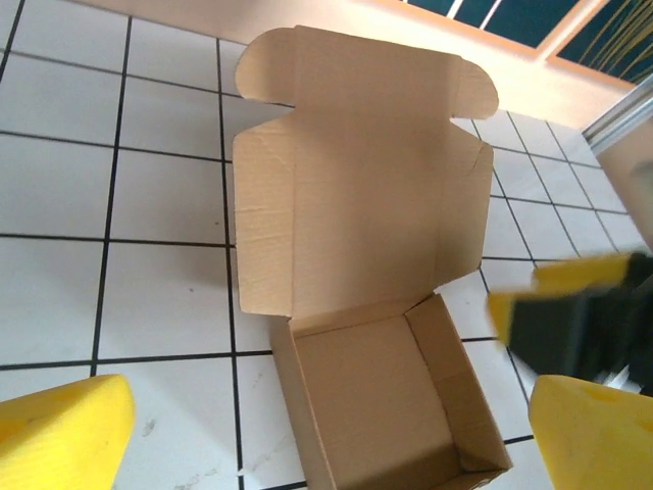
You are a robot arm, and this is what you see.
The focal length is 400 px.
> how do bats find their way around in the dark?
most bats make high-pitched sounds and listen for the echoes.
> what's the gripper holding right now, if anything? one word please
nothing
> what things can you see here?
there's an open cardboard box on a white tiled floor, yellow gripper fingers at the edges, and a blurry black and yellow object on the right.
> what's the real distance the tray located at column 375, row 400 to point column 113, row 46
(Unit: mm) Number only.
454
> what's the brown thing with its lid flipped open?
an empty cardboard box
